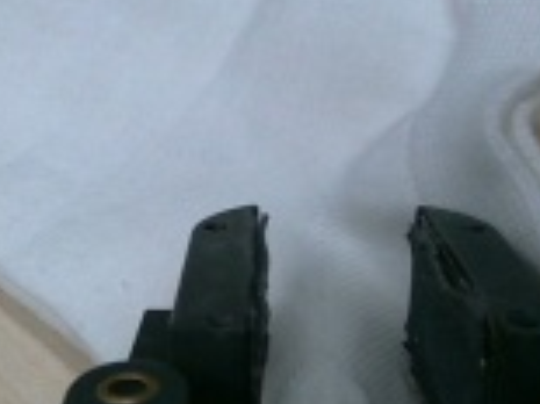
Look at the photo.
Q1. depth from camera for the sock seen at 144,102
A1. approximately 136 mm

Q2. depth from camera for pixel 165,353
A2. approximately 75 mm

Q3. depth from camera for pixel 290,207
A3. approximately 109 mm

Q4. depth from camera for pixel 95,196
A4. approximately 127 mm

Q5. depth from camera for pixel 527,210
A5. approximately 90 mm

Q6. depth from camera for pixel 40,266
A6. approximately 125 mm

